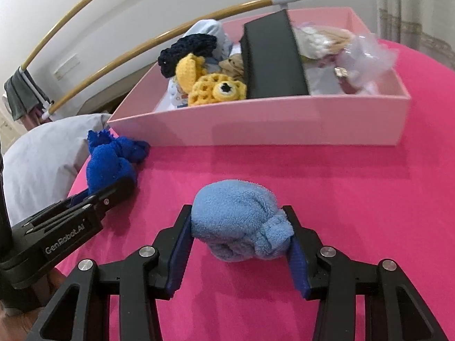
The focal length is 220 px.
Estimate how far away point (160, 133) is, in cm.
19.7
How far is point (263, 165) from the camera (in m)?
0.163
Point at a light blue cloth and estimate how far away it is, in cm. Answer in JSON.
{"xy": [237, 217], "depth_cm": 9.2}
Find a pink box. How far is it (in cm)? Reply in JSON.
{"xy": [329, 118], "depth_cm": 13.3}
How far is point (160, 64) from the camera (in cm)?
21.0
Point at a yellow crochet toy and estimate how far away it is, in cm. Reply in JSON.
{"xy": [189, 70], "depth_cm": 18.8}
